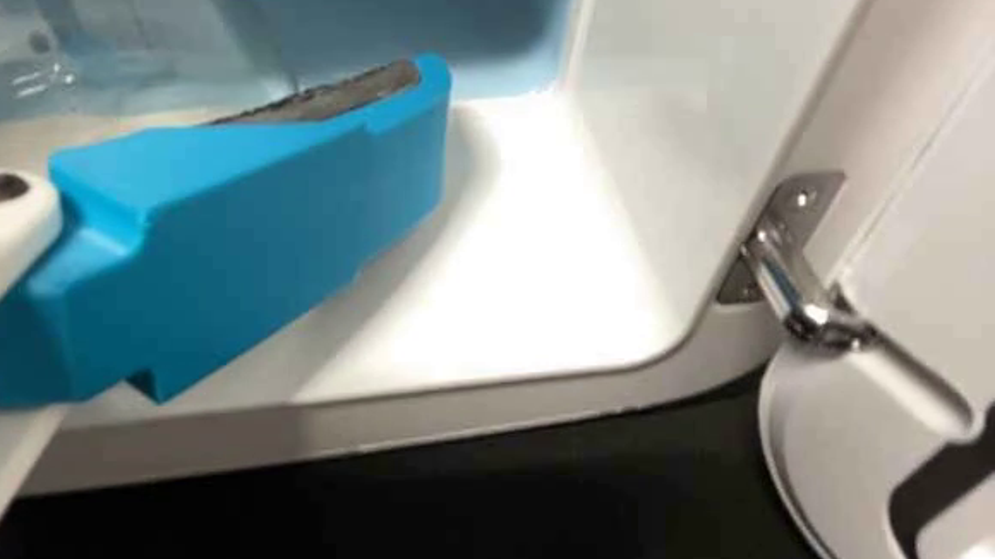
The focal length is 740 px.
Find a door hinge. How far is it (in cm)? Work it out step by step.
Pixel: (772, 271)
Edge pixels: (772, 195), (801, 339)
Apparent size = sqrt((801 - 772)^2 + (339 - 195)^2) = 147 px
Real size ≈ 2.5 cm
Depth = focal length * real size / apparent size = 740 * 2.5 / 147 = 12.6 cm
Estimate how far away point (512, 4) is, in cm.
22.4
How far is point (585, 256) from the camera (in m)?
0.17
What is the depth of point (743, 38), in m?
0.12
